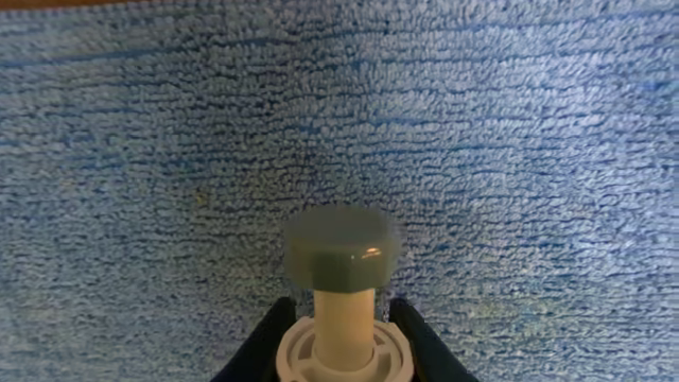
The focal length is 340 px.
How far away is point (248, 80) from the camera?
9.2cm

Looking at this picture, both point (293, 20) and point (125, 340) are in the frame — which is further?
point (125, 340)

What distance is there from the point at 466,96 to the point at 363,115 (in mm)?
27

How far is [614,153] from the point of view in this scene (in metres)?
0.091

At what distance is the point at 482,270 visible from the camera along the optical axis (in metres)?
0.103

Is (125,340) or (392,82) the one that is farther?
(125,340)

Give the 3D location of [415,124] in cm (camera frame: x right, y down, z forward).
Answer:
(2.2, -1.8, 9.2)

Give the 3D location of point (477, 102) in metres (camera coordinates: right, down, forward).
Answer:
(0.038, -0.023, 0.090)

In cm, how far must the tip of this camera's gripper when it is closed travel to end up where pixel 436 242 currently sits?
3.7

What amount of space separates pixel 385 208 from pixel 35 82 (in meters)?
0.105

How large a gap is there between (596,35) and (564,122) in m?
0.021

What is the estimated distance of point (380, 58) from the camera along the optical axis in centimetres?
8.8

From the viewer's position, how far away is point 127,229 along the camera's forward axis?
0.353ft

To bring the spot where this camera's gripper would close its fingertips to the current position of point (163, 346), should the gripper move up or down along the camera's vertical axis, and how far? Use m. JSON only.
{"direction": "down", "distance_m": 0.018}

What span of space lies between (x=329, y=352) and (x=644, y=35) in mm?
104

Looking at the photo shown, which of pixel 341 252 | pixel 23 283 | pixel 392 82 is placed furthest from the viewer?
pixel 23 283

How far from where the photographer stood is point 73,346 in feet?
0.402

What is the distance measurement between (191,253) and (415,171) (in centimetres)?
7.3

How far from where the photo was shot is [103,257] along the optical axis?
0.364 feet

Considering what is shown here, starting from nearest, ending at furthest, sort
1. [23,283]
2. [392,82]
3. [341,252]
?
[341,252], [392,82], [23,283]

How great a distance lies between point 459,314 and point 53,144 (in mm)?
134

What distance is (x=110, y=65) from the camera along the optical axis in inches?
3.68

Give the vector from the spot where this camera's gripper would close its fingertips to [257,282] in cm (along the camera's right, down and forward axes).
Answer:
(-2.4, -0.7, 1.3)

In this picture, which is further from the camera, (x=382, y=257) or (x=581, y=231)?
(x=581, y=231)

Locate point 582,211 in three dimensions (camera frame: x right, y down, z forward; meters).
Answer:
(0.071, 0.005, 0.096)

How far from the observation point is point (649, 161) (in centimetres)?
9.1

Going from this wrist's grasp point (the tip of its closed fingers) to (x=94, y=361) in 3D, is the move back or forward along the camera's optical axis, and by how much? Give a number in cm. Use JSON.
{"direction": "forward", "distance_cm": 2.7}
